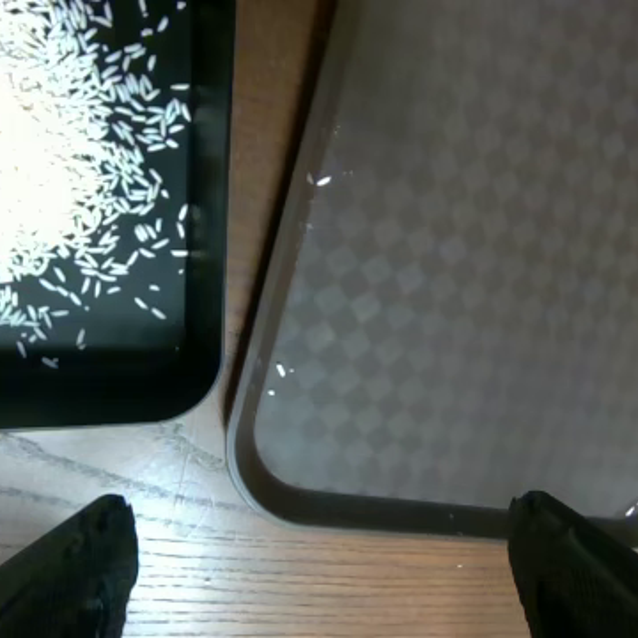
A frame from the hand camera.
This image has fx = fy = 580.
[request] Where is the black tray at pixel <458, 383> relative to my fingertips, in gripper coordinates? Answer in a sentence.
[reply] The hand-frame displacement from the fingertips to the black tray at pixel <458, 383> is 0.071m to the right, 0.086m down and 0.178m forward.
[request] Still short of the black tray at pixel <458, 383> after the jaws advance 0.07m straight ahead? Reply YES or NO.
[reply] YES.
